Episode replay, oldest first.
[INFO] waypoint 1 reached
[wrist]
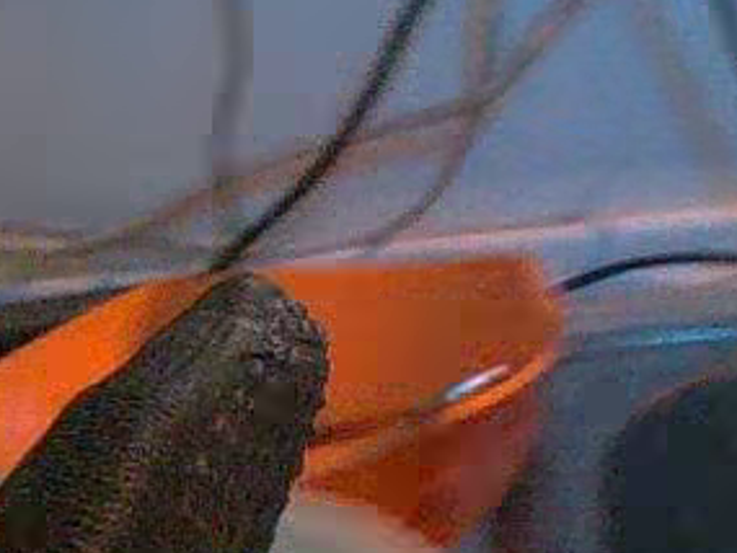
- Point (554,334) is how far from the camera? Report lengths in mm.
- 323 millimetres
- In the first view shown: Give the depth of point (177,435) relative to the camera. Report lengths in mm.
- 77 millimetres
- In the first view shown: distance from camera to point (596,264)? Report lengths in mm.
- 506 millimetres
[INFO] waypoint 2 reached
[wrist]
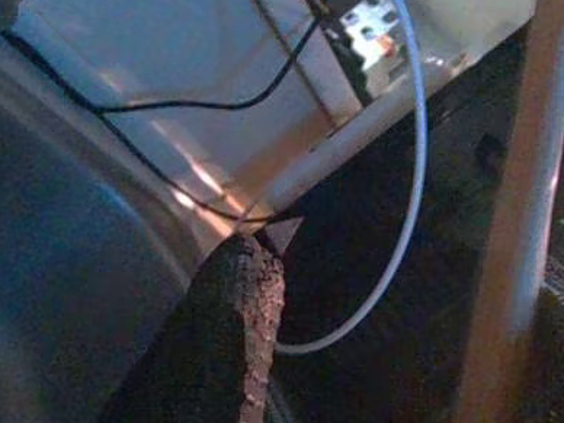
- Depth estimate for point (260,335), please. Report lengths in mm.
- 82 millimetres
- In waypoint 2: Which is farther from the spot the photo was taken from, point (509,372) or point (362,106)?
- Point (362,106)
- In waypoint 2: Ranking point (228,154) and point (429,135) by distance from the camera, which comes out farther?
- Point (228,154)
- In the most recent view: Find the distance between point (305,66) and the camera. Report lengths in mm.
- 615 millimetres
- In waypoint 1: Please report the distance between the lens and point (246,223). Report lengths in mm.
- 513 millimetres
